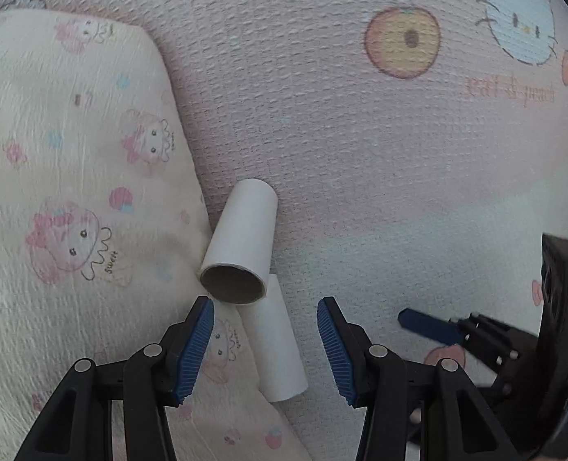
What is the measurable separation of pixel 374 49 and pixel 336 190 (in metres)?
0.14

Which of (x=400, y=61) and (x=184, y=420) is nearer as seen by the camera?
(x=184, y=420)

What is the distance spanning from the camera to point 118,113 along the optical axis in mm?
118

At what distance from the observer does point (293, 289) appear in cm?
24.0

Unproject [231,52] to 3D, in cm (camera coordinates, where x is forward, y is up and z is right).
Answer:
(15.1, 13.4, -3.7)

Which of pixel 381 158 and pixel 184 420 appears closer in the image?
pixel 184 420

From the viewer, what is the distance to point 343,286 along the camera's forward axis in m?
0.24

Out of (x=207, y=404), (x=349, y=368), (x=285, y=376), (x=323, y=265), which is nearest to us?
(x=349, y=368)

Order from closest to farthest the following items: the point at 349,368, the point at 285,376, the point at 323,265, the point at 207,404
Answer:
the point at 349,368 → the point at 207,404 → the point at 285,376 → the point at 323,265

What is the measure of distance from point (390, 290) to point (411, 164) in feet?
0.41

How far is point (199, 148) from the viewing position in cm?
21.0

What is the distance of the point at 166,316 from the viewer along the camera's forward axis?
0.390ft

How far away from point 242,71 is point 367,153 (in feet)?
0.42

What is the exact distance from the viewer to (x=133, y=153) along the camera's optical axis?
0.425 ft

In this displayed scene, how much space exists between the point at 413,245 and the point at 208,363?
0.721 ft

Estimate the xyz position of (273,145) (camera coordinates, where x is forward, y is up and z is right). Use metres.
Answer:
(0.210, 0.074, -0.008)

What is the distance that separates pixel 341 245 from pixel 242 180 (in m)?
0.12

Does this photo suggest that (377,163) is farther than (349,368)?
Yes

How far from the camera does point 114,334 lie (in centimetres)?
8.8

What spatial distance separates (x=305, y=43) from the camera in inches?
5.86

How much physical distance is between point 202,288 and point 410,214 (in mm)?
213

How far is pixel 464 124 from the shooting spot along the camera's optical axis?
192 mm

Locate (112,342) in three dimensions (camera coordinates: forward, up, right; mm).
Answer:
(86, -50, -77)
